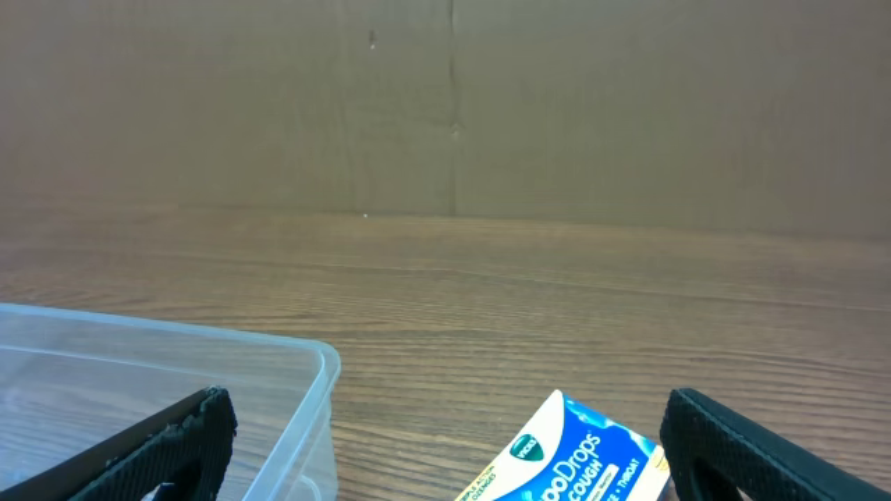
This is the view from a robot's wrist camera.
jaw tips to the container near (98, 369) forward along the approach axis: 15.7cm
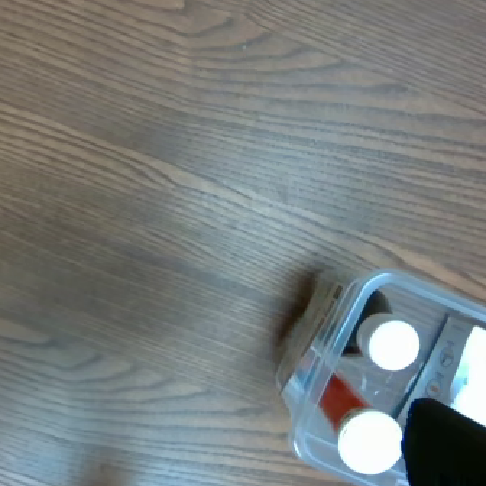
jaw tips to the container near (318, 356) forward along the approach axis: 15.9cm
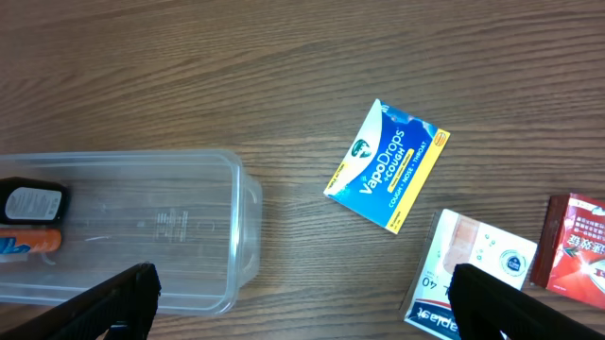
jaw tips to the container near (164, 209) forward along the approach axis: 23.9cm
